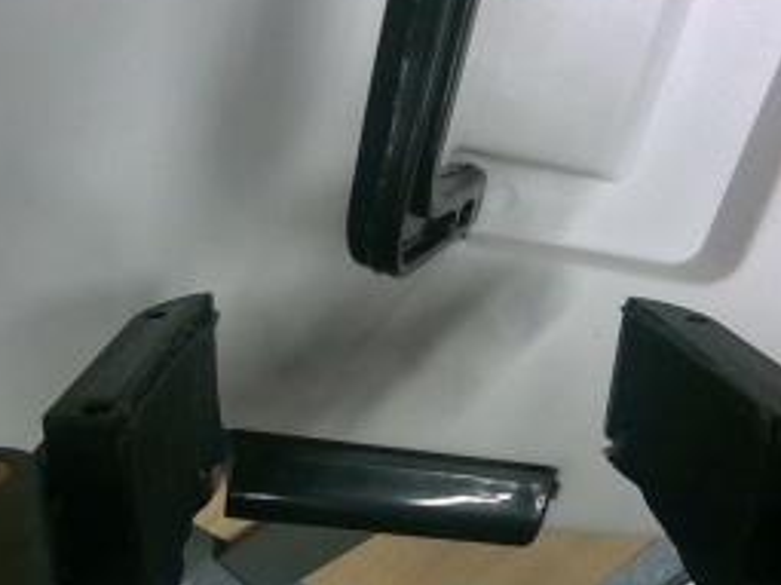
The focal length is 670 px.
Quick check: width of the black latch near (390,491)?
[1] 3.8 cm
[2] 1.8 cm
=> 2
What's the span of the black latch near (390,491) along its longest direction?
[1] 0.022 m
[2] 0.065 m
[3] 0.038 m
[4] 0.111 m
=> 2
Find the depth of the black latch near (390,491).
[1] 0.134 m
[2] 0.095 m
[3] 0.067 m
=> 1
